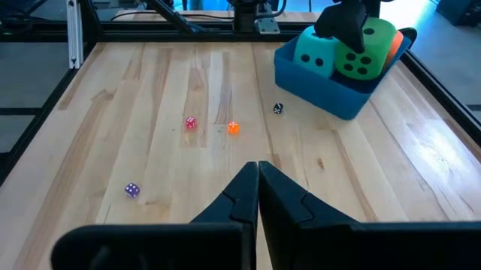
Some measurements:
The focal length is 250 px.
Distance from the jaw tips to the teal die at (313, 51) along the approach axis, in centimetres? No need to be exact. 39 cm
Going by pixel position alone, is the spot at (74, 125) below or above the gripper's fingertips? Above
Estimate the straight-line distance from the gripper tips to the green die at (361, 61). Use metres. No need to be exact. 0.40 m
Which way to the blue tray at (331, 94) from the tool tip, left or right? Right
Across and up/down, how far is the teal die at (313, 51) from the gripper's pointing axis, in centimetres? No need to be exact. Right: 13 cm, then up: 4 cm
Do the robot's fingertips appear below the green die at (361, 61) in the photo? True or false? True
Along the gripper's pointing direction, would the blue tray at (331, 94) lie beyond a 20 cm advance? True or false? True
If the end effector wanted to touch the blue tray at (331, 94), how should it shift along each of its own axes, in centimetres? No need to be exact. Right: 15 cm, then down: 3 cm, then forward: 32 cm
